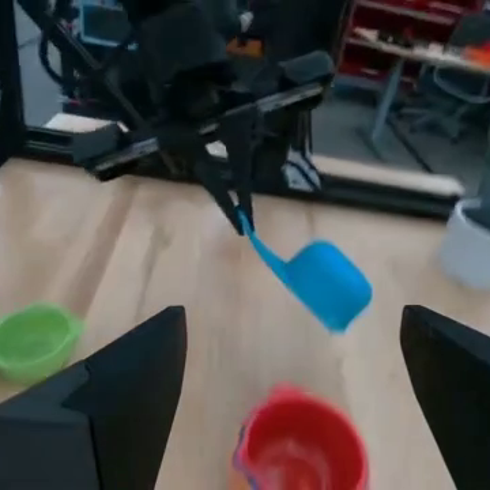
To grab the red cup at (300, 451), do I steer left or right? right
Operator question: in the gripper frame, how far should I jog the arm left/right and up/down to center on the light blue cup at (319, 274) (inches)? right by 1.6 in / down by 3.1 in
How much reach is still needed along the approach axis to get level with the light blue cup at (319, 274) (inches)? 8.1 in
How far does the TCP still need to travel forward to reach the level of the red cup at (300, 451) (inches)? 5.4 in
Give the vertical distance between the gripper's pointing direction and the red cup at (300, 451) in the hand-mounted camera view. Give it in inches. down by 7.2 in
